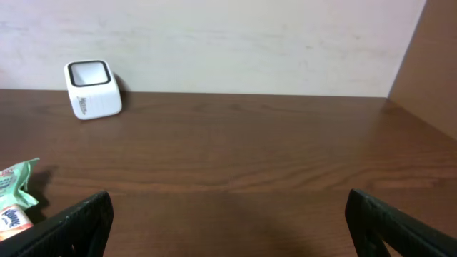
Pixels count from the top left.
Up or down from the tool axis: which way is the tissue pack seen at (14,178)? down
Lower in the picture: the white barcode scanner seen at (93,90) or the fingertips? the fingertips
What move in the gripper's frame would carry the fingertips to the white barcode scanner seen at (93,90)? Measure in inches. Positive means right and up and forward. (-10.1, -1.9, 14.1)
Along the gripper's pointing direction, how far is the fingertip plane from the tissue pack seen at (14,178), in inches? 5.9
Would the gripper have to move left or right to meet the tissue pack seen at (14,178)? left
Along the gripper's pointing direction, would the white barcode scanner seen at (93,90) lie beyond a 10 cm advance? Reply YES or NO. YES
